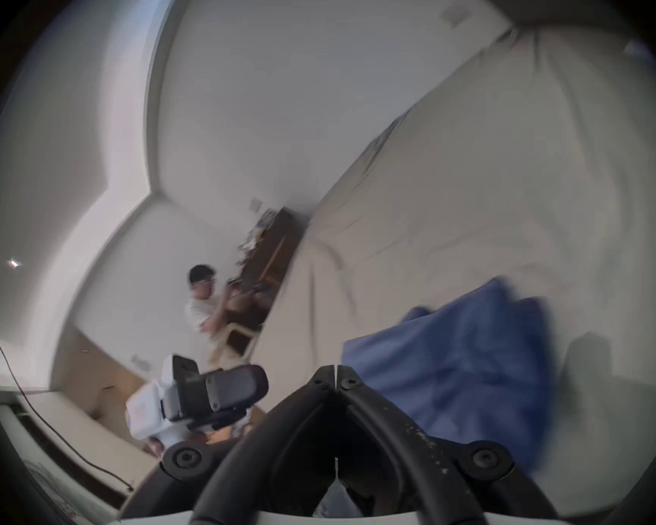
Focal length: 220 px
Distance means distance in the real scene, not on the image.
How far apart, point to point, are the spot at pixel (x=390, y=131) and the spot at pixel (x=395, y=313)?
115.6 centimeters
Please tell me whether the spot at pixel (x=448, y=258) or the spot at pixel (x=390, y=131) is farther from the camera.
the spot at pixel (x=390, y=131)
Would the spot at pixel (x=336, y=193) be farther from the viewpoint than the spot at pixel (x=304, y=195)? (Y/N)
N
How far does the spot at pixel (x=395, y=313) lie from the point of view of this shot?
31.5 centimeters
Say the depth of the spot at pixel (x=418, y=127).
71.6 centimeters
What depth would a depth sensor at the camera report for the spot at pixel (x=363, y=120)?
116.8 centimeters
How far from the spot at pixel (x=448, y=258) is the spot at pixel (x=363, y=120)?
126.1 centimeters
